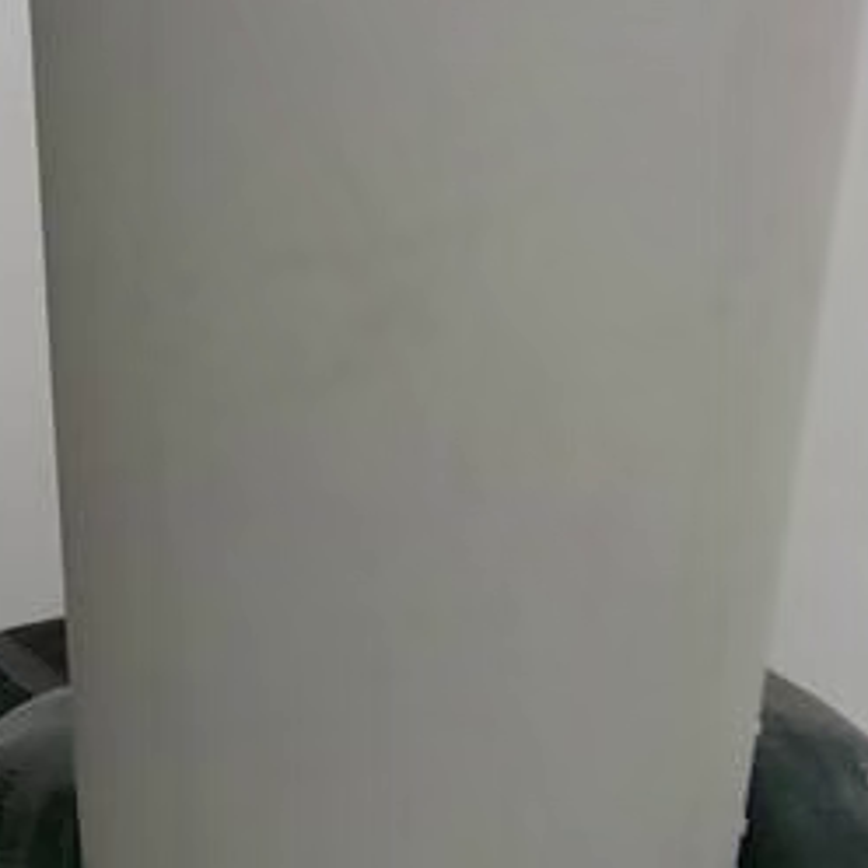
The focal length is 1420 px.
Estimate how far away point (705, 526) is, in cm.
5.7
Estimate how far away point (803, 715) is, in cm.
7.0
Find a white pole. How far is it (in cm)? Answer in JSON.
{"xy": [442, 54], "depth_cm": 5.3}
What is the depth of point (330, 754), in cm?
5.9
